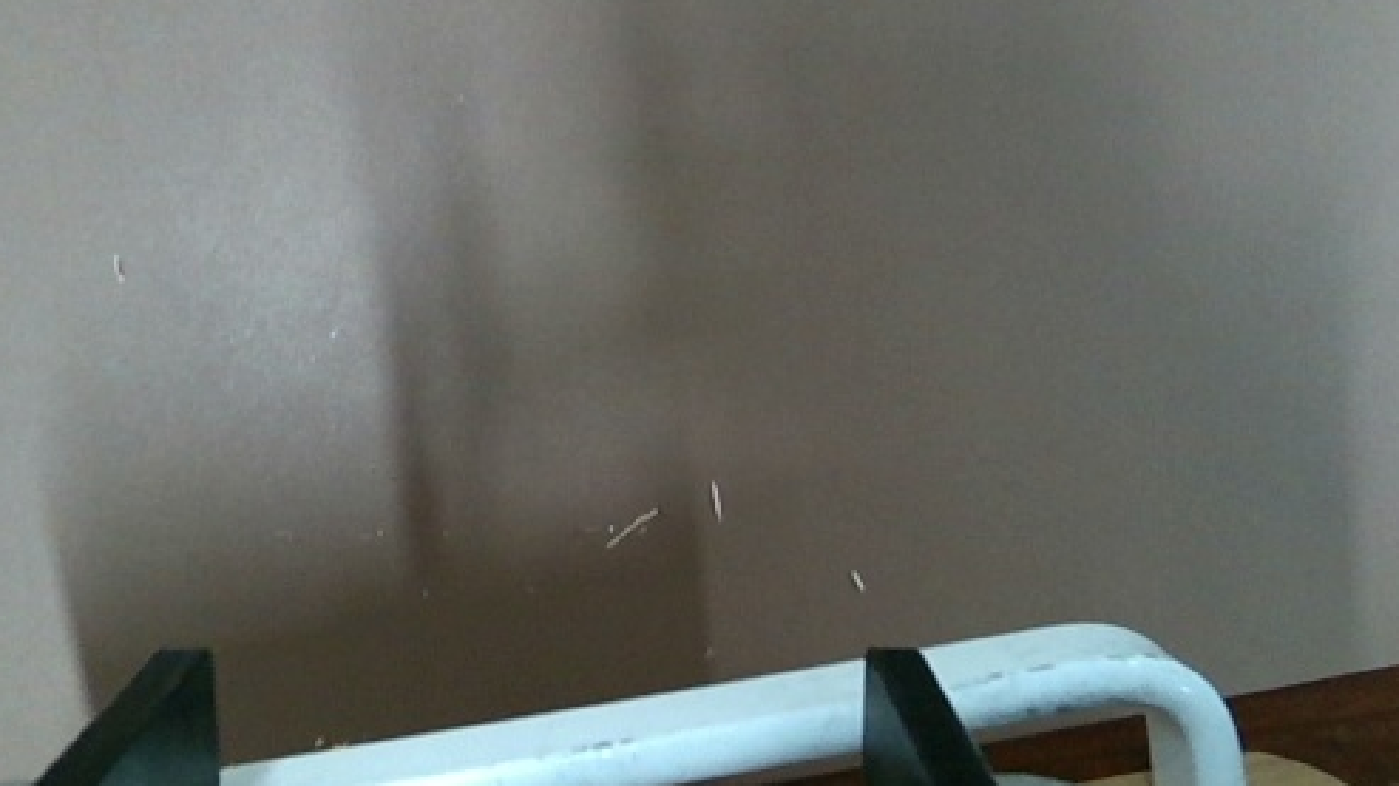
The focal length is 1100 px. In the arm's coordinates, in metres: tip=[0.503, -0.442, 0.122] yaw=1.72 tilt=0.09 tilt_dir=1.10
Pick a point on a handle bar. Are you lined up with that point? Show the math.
Handle bar: pixel (659, 736)
Going straight down, the gripper lands at: (541, 680)
Gap right in the image ≈ 0.016 m
Gap up in the image ≈ -0.002 m
Image right, in the arm's axes = (cos(yaw), sin(yaw)) = (cos(1.72), sin(1.72)) = (-0.149, 0.989)
Image up, in the arm's axes = (-sin(yaw), cos(yaw)) = (-0.989, -0.149)
Move = gap right × image right + gap up × image up = 0.016 × (-0.149, 0.989) + (-0.002) × (-0.989, -0.149) = (0.000, 0.016) m
New position = tip + move = (0.503, -0.442) + (0.000, 0.016) = (0.503, -0.426) m
Length of the move = √(0.000² + 0.016²) = 0.016 m
Lined up (within 0.02 m)? 0.016 < 0.02, so yes
